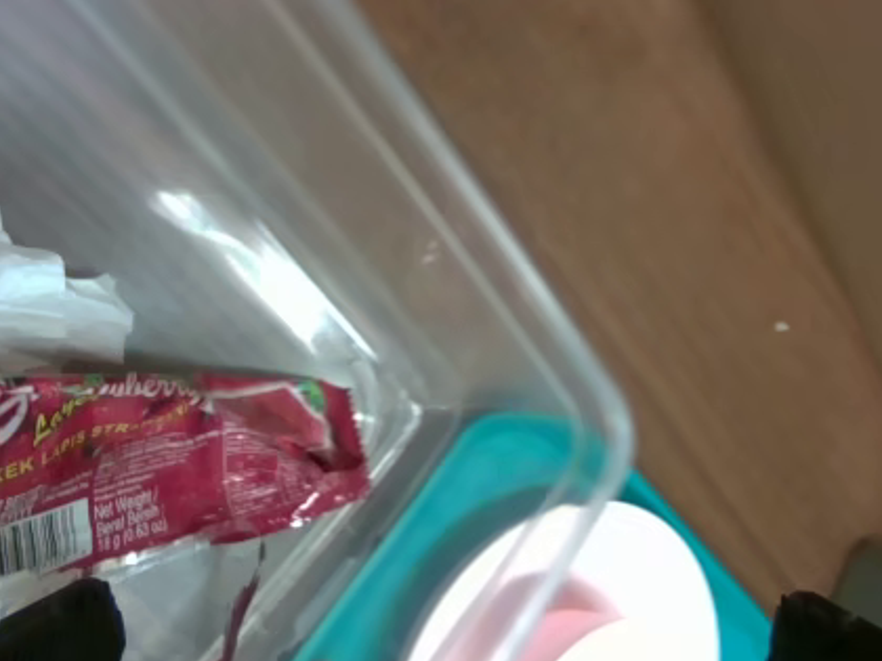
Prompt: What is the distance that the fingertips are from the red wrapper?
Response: 12.9 cm

